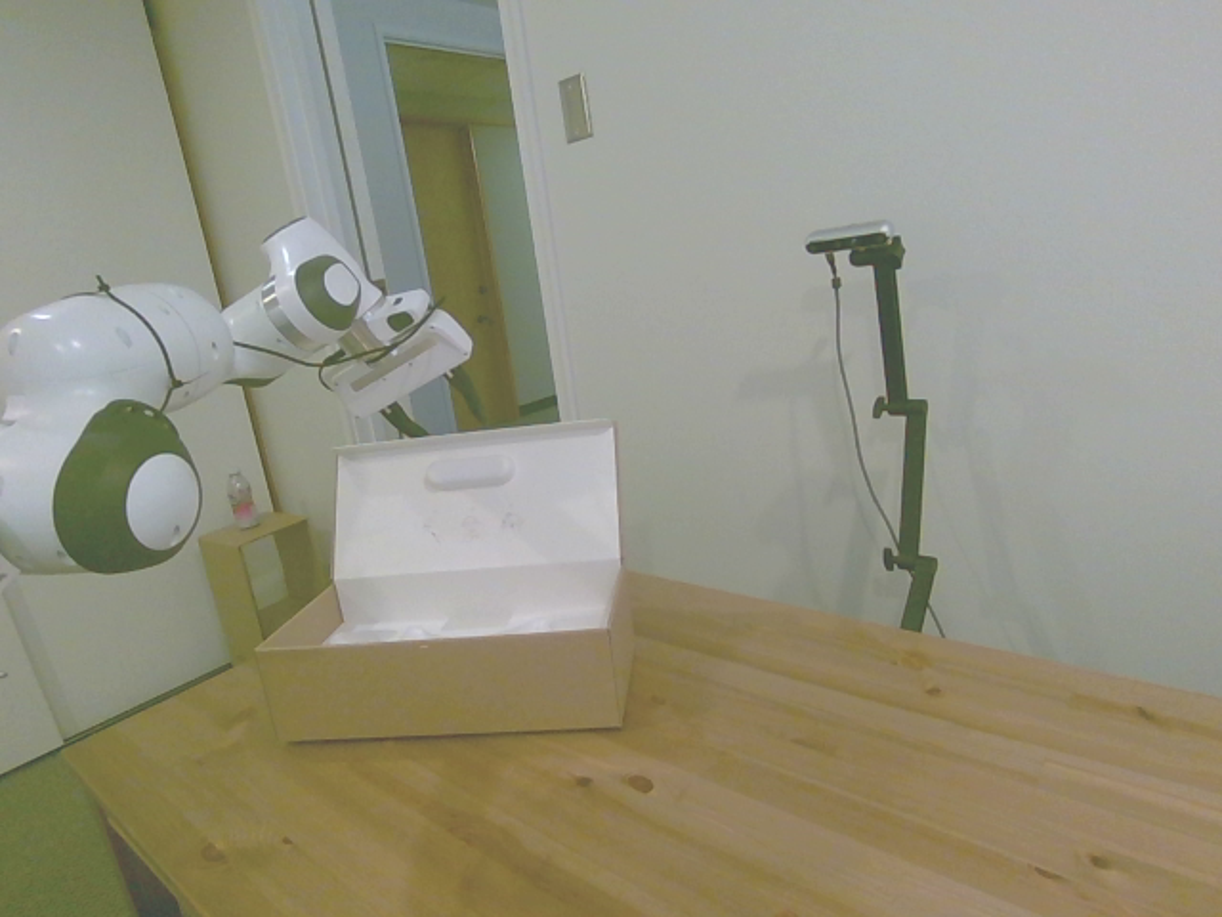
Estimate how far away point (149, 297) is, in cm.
61.6
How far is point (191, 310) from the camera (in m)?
0.642
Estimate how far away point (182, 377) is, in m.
0.635
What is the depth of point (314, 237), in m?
0.889
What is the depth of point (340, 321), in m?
0.856
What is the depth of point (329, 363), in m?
1.007
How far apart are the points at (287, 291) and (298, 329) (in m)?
0.043
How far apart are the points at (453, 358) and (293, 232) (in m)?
0.238
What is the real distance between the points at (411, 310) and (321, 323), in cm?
12.8
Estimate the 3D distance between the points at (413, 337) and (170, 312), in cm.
36.4
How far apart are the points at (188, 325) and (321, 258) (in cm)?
25.9
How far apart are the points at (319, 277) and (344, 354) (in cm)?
17.8
